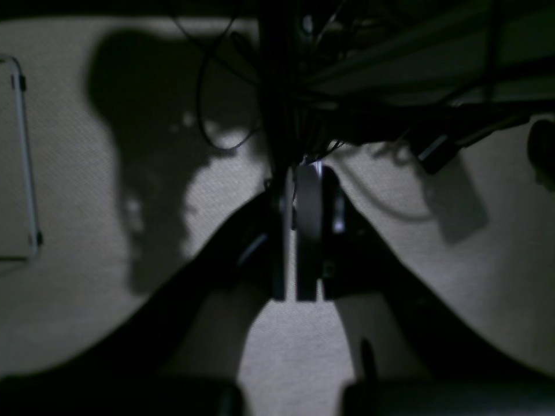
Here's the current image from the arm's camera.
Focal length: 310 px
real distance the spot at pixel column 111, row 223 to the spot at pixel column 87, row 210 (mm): 15
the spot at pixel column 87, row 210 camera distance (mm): 189
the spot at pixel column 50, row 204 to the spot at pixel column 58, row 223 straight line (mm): 11
